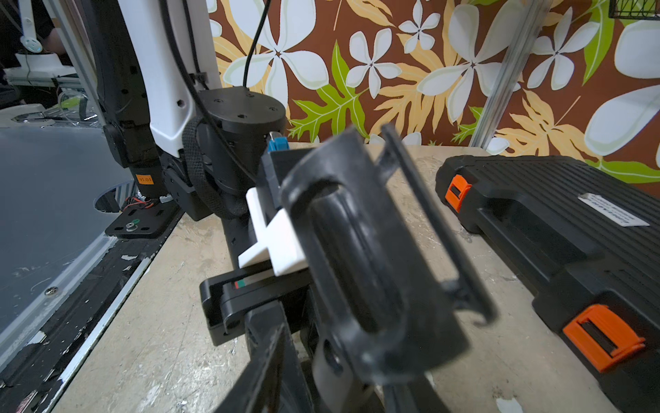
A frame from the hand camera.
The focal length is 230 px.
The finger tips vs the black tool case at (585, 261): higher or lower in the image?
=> Lower.
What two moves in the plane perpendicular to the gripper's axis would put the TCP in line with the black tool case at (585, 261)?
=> 26.1 centimetres right, 6.5 centimetres down.
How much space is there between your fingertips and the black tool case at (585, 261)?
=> 29.8 centimetres.
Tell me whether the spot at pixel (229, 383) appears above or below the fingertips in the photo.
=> Below.
